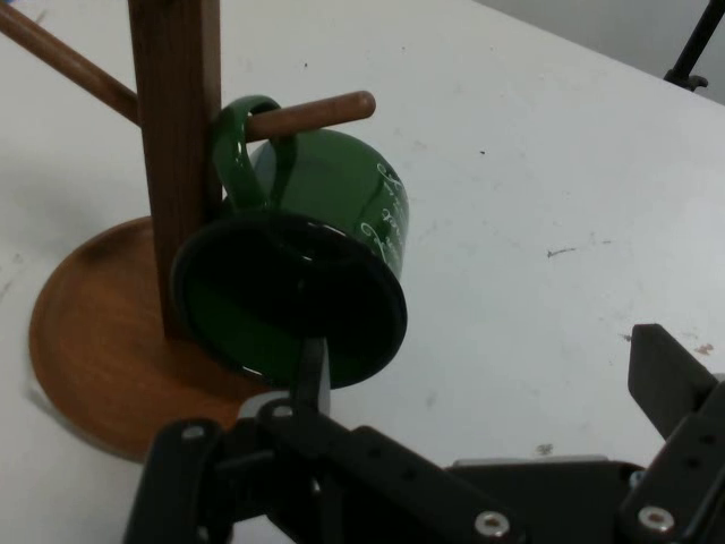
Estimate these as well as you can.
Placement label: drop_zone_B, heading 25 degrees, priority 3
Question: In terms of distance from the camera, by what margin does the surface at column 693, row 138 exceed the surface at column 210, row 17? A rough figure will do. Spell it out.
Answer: Thirteen inches

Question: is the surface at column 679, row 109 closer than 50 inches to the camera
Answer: Yes

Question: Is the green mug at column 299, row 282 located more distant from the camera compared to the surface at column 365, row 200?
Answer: Yes

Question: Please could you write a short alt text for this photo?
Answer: A black gripper near a green mug hanging from a wooden stand.

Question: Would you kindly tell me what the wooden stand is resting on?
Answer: The wooden stand is resting on a white surface.

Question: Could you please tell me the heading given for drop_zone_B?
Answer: The heading given for drop_zone_B is 25 degrees.

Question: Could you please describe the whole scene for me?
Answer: A green mug with a dark rim and white lettering hangs by its handle from a wooden stand with a round base. The stand is on a white surface with a few small marks, and black gripper fingers reach in from the bottom of the view.

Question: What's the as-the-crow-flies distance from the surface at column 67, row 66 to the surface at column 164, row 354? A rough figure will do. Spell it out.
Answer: Six inches

